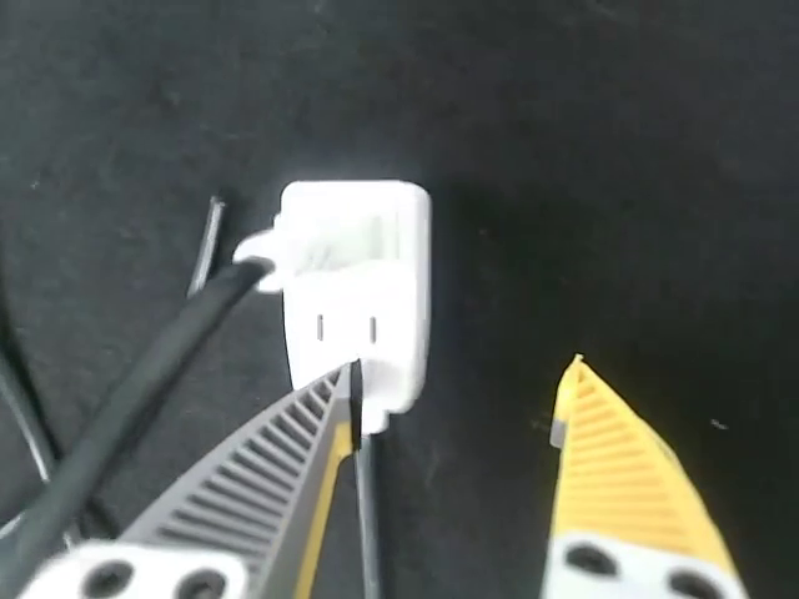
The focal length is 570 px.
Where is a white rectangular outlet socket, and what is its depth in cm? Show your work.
Location: (362, 308)
Edge pixels: (284, 307), (428, 307)
Apparent size = 428 − 284 = 144 px
True size ≈ 3.4 cm
Distance = focal length × true size ÷ apparent size = 570 × 3.4 ÷ 144 = 13.5 cm
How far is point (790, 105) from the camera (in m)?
0.127
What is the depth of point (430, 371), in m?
0.141
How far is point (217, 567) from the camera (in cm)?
7.2
